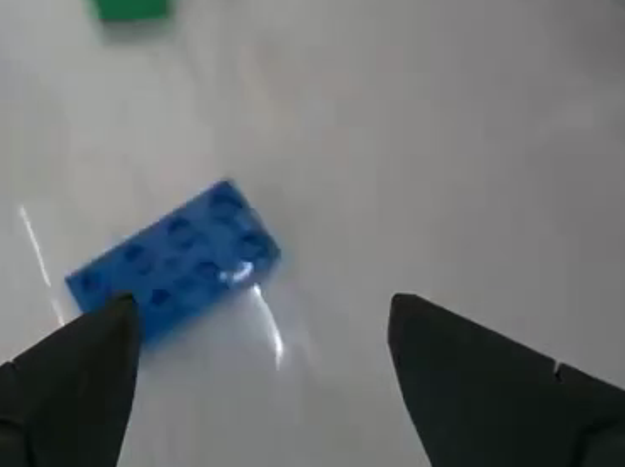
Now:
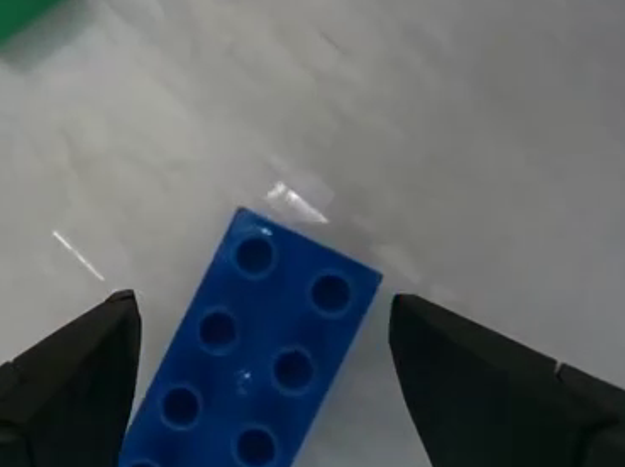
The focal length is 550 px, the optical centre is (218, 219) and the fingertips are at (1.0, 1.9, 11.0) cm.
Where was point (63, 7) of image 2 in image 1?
[154, 21]
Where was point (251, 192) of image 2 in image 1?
[218, 176]
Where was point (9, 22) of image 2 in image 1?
[123, 14]
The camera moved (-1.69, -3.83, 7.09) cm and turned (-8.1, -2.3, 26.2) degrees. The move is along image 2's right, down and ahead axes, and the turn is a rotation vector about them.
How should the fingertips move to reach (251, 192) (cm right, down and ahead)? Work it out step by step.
In image 1: (218, 176)
Lens distortion: small
Corrected for the turn = (218, 176) rotated by (8.1, 2.3, -26.2) degrees = (202, 99)
Parallax in y = 99 − 192 = -93 px
Pixels from centre = 99 − 219 = -120 px
Depth = (focal length × move down − pixels from centre × move ahead) / parallax = (550 × (-3.83) − (-120) × 7.09) / (-93) = (-2106.5 − (-850.8)) / (-93) = -1255.7 / (-93) = 13.5 cm
Right of the camera = (x − centre x) × depth / focal length = (251 − 218) × 13.5 / 550 = 0.8 cm
Down from the camera = (y − centre y) × depth / focal length = (192 − 219) × 13.5 / 550 = -0.7 cm
From the fingertips = (right, down, depth) − fingertips = (0.8, -0.7, 13.5) − (1.0, 1.9, 11.0) = (-0.2, -2.6, 2.5) cm
Is that point where the fingertips would close? no
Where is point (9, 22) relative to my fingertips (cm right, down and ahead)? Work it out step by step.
In image 1: (123, 14)
Lens distortion: small
Corrected for the turn = (123, 14) rotated by (8.1, 2.3, -26.2) degrees = (38, -12)
Parallax in y = -12 − 22 = -34 px
Pixels from centre = -12 − 219 = -231 px
Depth = (focal length × move down − pixels from centre × move ahead) / parallax = (550 × (-3.83) − (-231) × 7.09) / (-34) = (-2106.5 − (-1637.79)) / (-34) = -468.71 / (-34) = 13.8 cm
Right of the camera = (x − centre x) × depth / focal length = (9 − 218) × 13.8 / 550 = -5.2 cm
Down from the camera = (y − centre y) × depth / focal length = (22 − 219) × 13.8 / 550 = -4.9 cm
From the fingertips = (right, down, depth) − fingertips = (-5.2, -4.9, 13.8) − (1.0, 1.9, 11.0) = (-6.2, -6.8, 2.8) cm
Is that point where the fingertips would close? no
